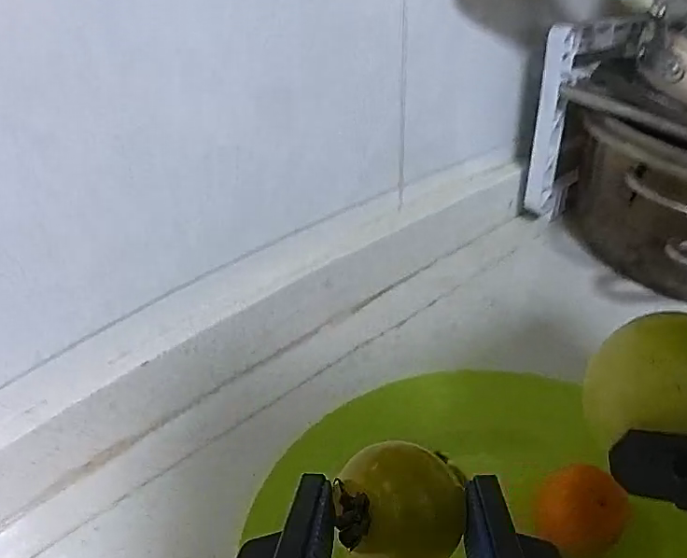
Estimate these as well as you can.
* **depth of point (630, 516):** 0.224 metres
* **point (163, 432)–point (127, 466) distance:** 0.028 metres
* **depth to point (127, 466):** 0.275 metres
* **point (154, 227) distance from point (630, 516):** 0.264 metres
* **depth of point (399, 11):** 0.309 metres
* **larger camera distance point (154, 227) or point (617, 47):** point (617, 47)
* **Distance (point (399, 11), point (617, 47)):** 0.215 metres
